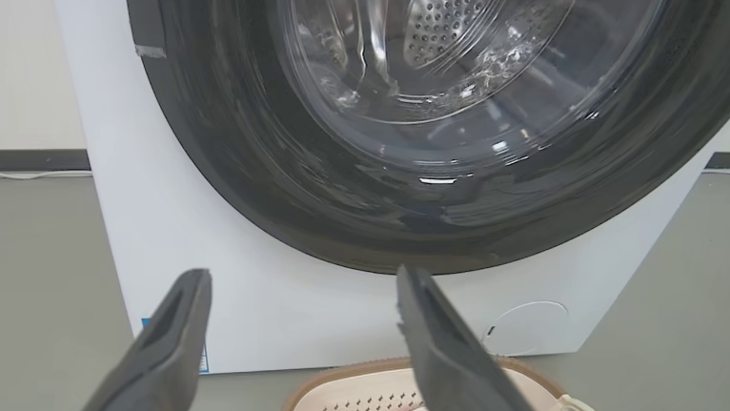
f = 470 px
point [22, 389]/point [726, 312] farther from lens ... point [726, 312]
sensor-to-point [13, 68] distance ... 81.3 cm
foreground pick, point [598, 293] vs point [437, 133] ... point [437, 133]
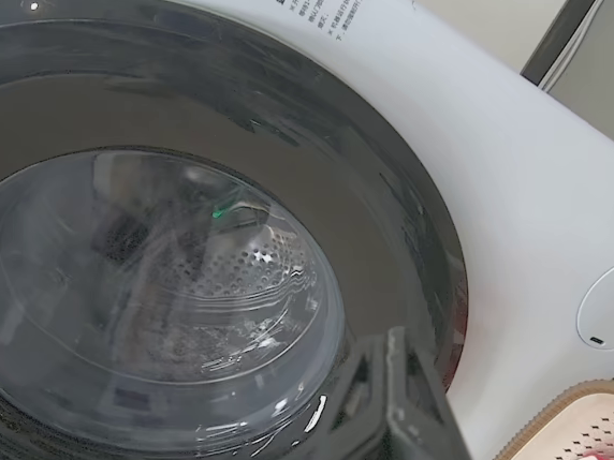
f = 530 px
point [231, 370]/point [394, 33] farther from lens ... point [231, 370]
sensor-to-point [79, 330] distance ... 48.9 cm
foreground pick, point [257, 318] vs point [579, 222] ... point [579, 222]
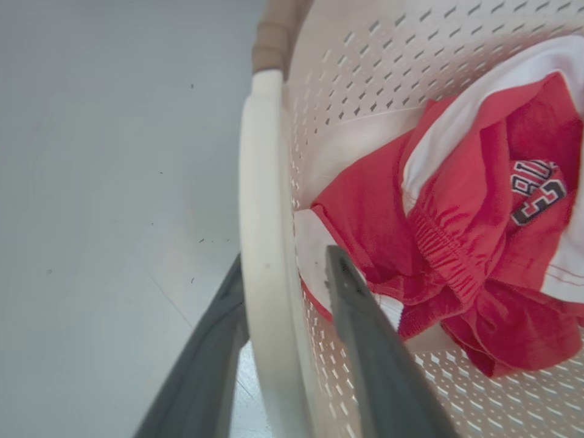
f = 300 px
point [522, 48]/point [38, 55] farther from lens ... point [38, 55]
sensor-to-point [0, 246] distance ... 22.7 cm
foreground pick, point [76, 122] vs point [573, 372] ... point [573, 372]
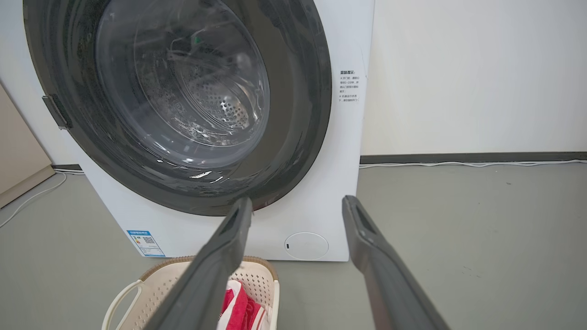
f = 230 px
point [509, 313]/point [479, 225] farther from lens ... point [479, 225]
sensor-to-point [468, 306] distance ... 44.3 cm
